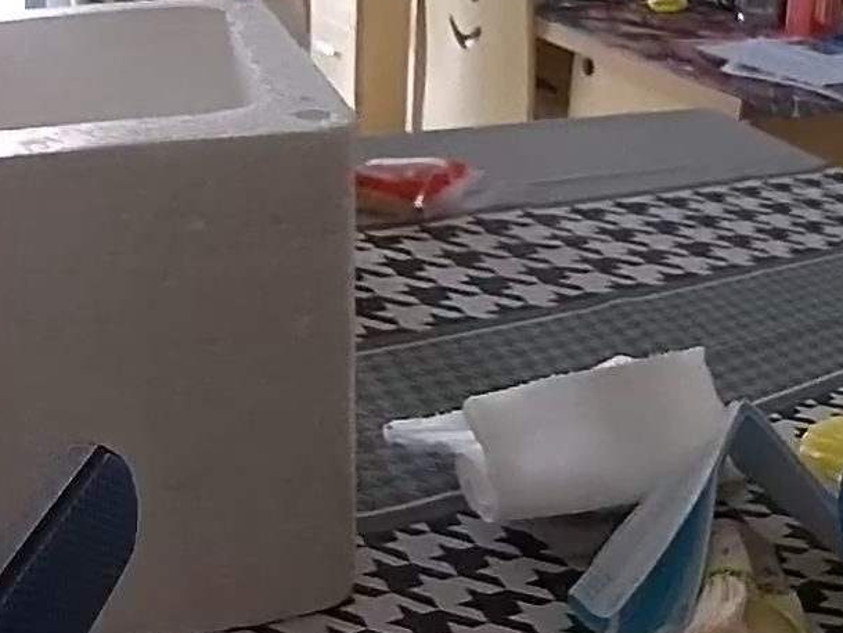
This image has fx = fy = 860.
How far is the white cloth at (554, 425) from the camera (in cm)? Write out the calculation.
True span ≈ 4.6 cm
Edge pixels: (542, 378), (577, 512)
Apparent span = √((577 - 542)² + (512 - 378)²) = 138 px
Depth = focal length × true span / apparent span = 860 × 4.6 / 138 = 28.7 cm
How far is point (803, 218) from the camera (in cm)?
58.9
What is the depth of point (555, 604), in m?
0.258
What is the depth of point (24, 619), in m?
0.072
